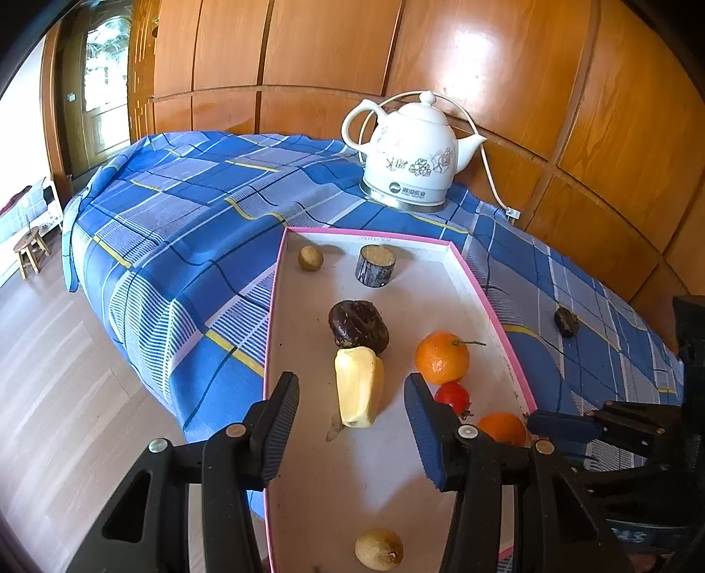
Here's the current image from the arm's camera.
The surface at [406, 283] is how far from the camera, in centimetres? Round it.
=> ~27 cm
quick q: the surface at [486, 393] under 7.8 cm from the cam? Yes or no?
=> No
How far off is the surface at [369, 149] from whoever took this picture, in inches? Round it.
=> ~15 in
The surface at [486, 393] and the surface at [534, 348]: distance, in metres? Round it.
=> ~0.07 m
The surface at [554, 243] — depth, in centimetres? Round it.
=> ~47 cm
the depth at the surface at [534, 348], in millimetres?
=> ~210 mm
